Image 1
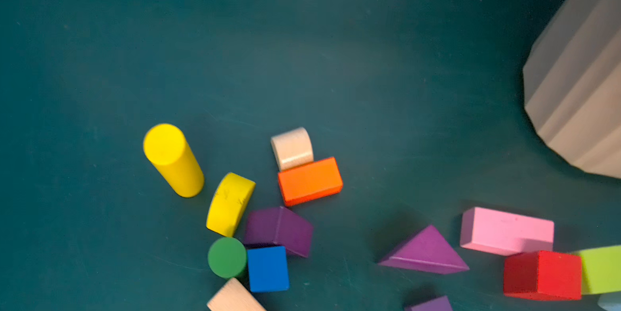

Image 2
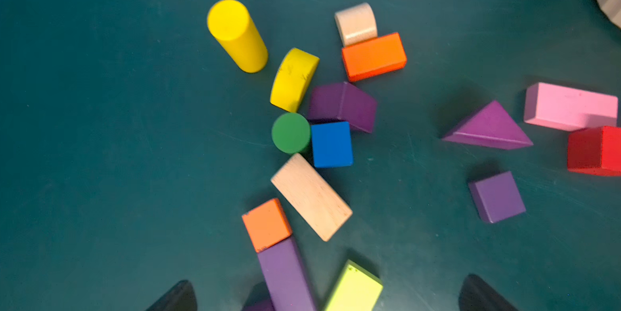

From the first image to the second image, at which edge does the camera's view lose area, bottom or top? top
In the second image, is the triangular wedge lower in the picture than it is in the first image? no
